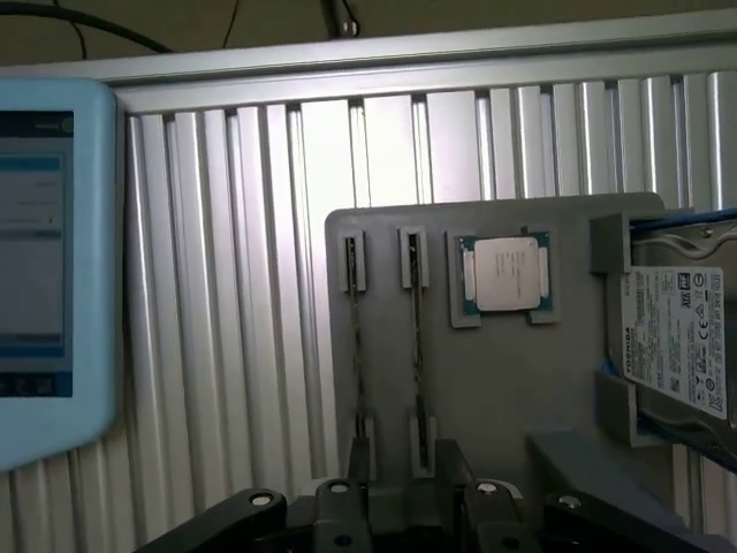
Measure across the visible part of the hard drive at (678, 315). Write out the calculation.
True size ≈ 10.8 cm
Opposite edges: (678, 216), (678, 441)
Size in the image = 441 − 216 = 225 px
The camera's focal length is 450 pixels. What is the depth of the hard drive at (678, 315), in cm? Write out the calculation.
Distance = focal length × true size / size in the image = 450 × 10.8 / 225 = 21.6 cm
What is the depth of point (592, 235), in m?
0.271
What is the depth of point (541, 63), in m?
0.282
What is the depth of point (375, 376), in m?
0.281
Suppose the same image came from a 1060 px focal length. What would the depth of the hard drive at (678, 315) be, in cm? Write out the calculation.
Distance = focal length × true size / size in the image = 1060 × 10.8 / 225 = 50.9 cm
